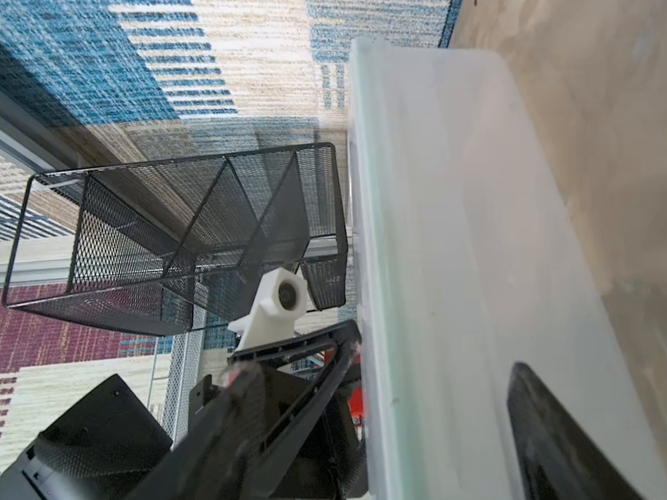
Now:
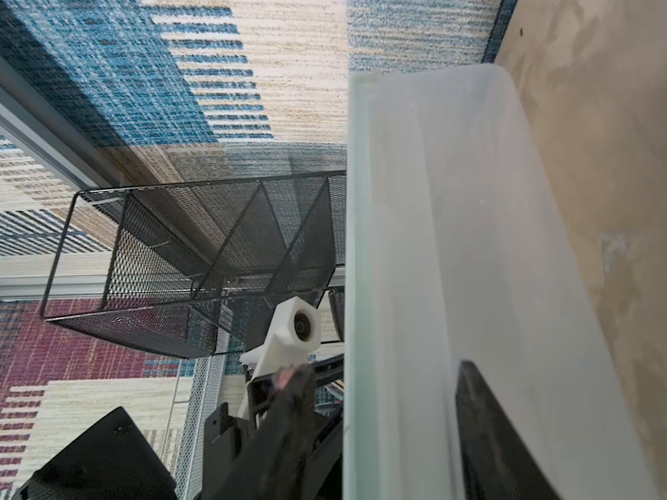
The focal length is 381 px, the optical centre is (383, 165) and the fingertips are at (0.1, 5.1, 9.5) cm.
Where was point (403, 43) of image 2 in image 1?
[363, 13]
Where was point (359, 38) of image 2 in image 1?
[318, 9]
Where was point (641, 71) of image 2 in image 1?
[575, 40]
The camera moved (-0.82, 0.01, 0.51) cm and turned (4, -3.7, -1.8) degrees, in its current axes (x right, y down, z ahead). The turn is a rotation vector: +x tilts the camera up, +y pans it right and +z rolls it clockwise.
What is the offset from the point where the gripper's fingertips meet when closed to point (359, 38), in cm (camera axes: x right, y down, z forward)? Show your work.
In image 1: (318, 9)
Lens distortion: small
Without the rotation = (318, 9) rotated by (-4, 3.7, 1.8) degrees = (349, 39)
Shift in x = 349 - 359 = -10 px
Pixels from centre = 349 - 383 = -34 px
Depth = (focal length * move right - pixels from centre * move ahead) / shift = (381 * (-0.82) - (-34) * 0.51) / (-10) = (-312.42 - (-17.34)) / (-10) = -295.08 / (-10) = 29.5 cm
Right of the camera ~ -1.9 cm
Down from the camera ~ -9.2 cm
From the fingertips = (right, down, depth) - fingertips = (-1.9, -9.2, 29.5) - (0.1, 5.1, 9.5) = (-2.0, -14.3, 20.0) cm
Between the fingers? no
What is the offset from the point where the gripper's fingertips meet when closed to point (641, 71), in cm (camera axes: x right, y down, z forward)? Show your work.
In image 1: (575, 40)
Lens distortion: small
Without the rotation = (575, 40) rotated by (-4, 3.7, 1.8) degrees = (606, 71)
Shift in x = 606 - 641 = -35 px
Pixels from centre = 606 - 383 = 223 px
Depth = (focal length * move right - pixels from centre * move ahead) / shift = (381 * (-0.82) - 223 * 0.51) / (-35) = (-312.42 - 113.73) / (-35) = -426.15 / (-35) = 12.2 cm
Right of the camera ~ 8.3 cm
Down from the camera ~ -2.8 cm
From the fingertips = (right, down, depth) - fingertips = (8.3, -2.8, 12.2) - (0.1, 5.1, 9.5) = (8.2, -7.9, 2.7) cm
Between the fingers? no
